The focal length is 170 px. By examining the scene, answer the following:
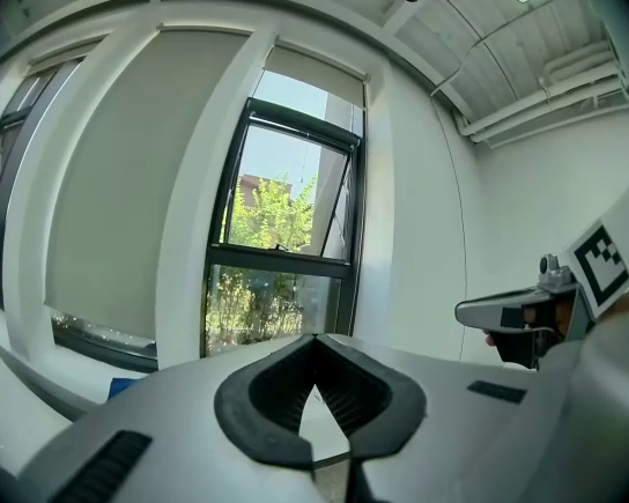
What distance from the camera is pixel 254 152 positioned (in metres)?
0.95

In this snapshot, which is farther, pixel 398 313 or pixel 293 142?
pixel 293 142

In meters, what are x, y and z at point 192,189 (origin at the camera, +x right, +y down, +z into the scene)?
(-0.381, -0.195, 0.466)

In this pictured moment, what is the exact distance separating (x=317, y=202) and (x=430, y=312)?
97.2 centimetres

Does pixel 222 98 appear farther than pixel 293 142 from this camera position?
No

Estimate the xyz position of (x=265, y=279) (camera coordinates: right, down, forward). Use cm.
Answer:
(-26.8, 15.2, 93.0)

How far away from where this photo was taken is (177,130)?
0.43 meters

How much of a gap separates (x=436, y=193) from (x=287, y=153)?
96.9 cm

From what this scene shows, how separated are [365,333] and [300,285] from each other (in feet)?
1.48

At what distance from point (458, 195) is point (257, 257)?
4.691 ft

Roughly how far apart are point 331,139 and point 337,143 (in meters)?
0.05

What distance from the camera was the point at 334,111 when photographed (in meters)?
1.12

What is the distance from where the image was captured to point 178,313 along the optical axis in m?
0.44

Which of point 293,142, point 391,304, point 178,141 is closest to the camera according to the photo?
point 178,141

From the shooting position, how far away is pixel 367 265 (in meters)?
0.92

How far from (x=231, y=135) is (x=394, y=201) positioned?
84.6 centimetres

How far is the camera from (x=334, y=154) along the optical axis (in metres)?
1.13

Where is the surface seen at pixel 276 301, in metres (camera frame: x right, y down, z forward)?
(-0.212, 0.282, 0.958)

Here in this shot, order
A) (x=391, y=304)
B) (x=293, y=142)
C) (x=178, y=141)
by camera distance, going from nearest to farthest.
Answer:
1. (x=178, y=141)
2. (x=391, y=304)
3. (x=293, y=142)

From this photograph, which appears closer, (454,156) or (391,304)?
(391,304)

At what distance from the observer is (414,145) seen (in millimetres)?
875

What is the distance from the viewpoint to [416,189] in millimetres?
847

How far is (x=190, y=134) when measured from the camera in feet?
1.48
